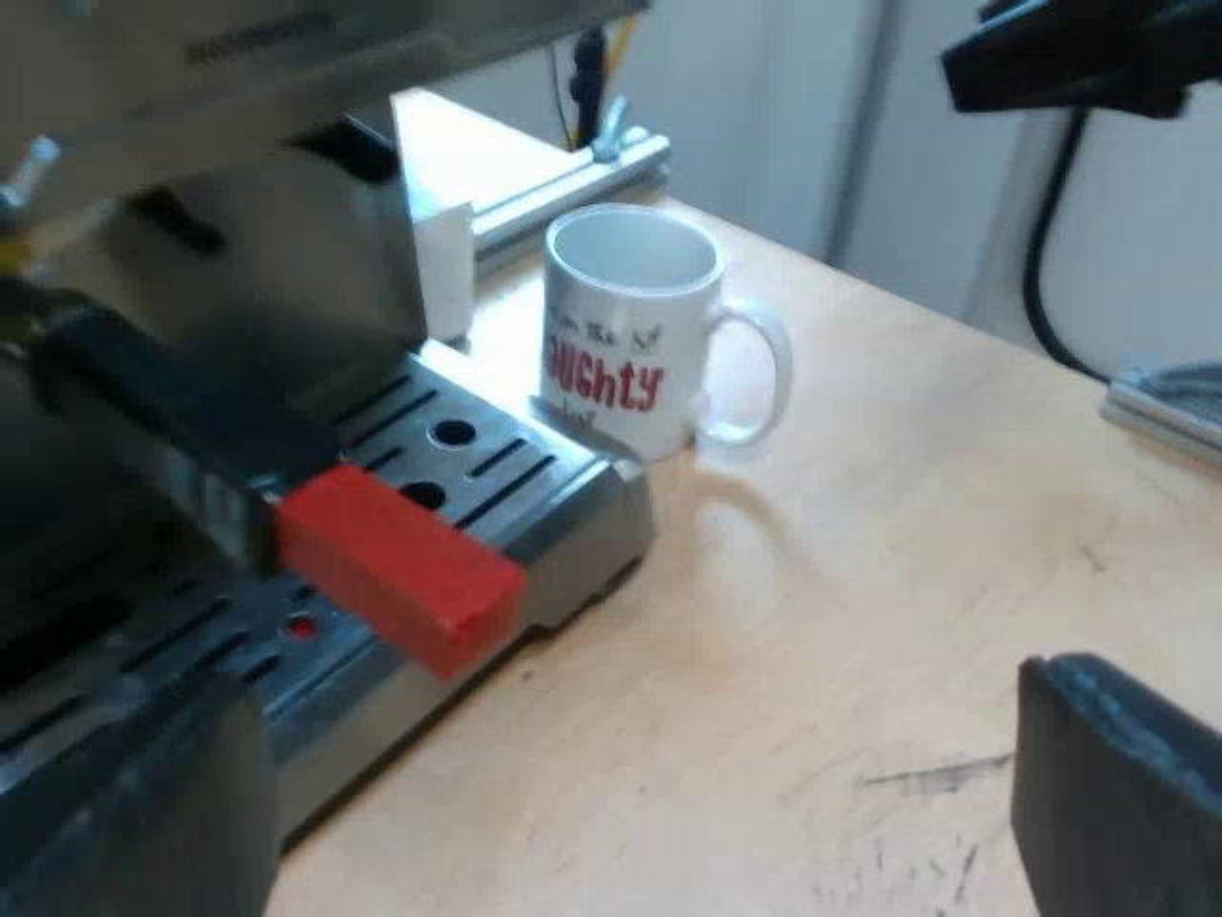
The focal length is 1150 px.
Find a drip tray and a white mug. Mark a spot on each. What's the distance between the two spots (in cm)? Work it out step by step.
Drip tray: at (149, 610), depth ~ 37.8 cm
White mug: at (638, 306), depth ~ 49.5 cm
Gap across the image ~ 19.8 cm
Depth gap = 49.5 - 37.8 = 11.7 cm
Distance = sqrt(gap across the image**2 + depth gap**2) = sqrt(19.8**2 + 11.7**2) = 23.0 cm
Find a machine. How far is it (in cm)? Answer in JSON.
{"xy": [264, 482], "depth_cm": 22.0}
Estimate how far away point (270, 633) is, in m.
0.376
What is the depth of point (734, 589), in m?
0.496
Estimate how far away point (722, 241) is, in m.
0.740
